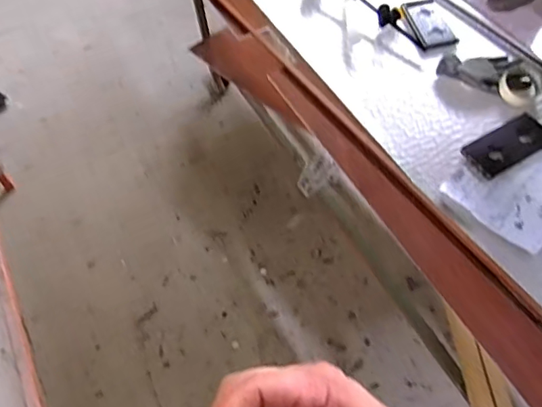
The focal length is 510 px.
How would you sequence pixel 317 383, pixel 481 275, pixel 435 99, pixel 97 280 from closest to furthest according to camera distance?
pixel 317 383 < pixel 481 275 < pixel 435 99 < pixel 97 280

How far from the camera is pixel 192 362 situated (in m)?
1.643

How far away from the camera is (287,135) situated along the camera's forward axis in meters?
1.790

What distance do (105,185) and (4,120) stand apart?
0.681 m

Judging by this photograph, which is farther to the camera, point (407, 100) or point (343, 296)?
point (343, 296)

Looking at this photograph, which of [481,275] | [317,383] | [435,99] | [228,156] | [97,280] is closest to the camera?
[317,383]

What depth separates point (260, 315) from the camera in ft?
5.625

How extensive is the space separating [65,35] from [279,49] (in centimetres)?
172.2

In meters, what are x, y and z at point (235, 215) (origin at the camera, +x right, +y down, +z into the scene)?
(-0.133, 0.047, 1.945)

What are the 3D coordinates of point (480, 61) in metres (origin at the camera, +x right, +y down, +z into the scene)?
(0.474, -0.319, 1.136)

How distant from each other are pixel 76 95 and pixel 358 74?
1.658 m

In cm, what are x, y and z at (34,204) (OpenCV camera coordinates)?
(-95.1, 0.6, 208.2)

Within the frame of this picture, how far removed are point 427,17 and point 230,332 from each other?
1125 mm

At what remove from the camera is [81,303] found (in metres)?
1.790

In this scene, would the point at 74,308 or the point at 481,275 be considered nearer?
the point at 481,275

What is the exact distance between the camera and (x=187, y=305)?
5.770 feet

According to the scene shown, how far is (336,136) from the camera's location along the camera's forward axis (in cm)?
107.0

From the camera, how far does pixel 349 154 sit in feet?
3.434

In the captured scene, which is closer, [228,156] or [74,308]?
[74,308]

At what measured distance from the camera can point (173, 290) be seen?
1789mm

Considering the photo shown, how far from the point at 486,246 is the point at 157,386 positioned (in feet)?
3.733

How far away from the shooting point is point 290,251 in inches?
72.98

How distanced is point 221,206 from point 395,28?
3.194ft
